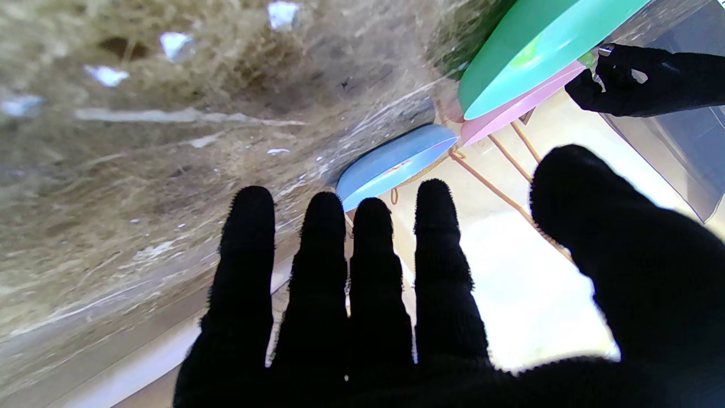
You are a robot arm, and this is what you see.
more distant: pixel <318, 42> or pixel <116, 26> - Pixel <318, 42>
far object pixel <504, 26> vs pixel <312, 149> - Pixel <312, 149>
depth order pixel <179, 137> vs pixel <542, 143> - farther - Pixel <542, 143>
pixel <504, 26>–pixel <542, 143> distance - 653 millimetres
